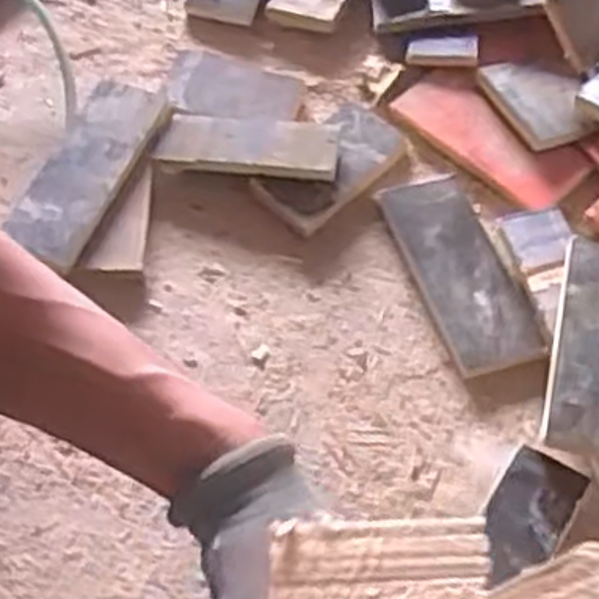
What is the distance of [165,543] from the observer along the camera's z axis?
2.072ft

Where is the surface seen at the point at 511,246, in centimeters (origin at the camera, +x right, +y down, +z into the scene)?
(15.3, -3.8, 73.0)

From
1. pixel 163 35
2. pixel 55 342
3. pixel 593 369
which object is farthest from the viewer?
pixel 163 35

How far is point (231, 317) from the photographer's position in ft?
2.356

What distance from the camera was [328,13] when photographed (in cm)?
86.3

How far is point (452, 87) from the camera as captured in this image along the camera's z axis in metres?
0.821

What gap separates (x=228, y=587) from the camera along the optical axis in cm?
39.4

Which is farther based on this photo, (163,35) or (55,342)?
(163,35)

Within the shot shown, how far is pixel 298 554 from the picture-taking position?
22.8cm

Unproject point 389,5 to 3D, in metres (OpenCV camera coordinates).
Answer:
(0.079, -0.257, 0.865)

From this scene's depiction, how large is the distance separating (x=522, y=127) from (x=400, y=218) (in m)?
0.132

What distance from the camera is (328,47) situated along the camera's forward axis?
0.848 meters

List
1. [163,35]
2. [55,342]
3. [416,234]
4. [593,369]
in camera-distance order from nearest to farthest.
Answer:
[55,342] → [593,369] → [416,234] → [163,35]

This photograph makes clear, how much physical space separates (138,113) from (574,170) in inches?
13.45

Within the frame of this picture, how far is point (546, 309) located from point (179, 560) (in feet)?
0.977

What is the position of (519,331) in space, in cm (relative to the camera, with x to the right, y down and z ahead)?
(15.1, 2.1, 70.3)

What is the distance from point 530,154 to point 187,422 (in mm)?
464

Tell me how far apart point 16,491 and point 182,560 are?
11.6cm

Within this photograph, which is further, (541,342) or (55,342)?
(541,342)

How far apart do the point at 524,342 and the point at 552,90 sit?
227mm

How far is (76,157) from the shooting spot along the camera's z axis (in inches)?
29.85

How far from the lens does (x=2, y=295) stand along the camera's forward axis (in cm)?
41.1

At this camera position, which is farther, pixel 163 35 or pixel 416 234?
pixel 163 35
